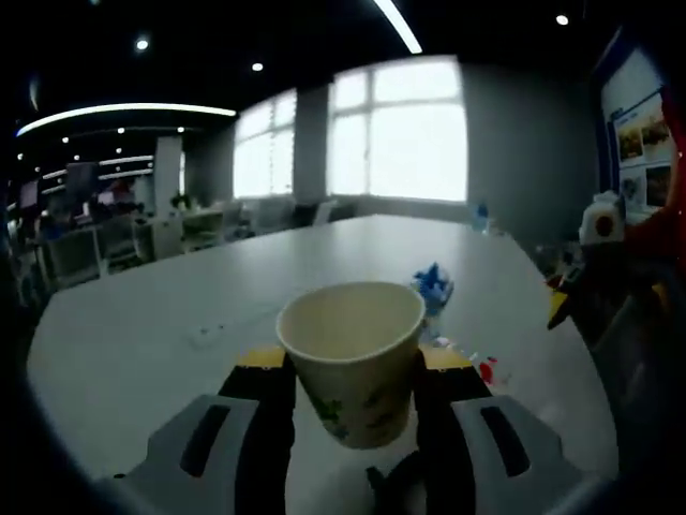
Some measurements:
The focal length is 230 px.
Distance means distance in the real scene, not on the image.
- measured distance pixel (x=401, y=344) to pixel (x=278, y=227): 2.55 m
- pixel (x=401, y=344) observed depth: 0.08 m
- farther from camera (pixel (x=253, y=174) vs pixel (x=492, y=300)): pixel (x=253, y=174)
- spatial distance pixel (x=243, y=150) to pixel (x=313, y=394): 4.61 m
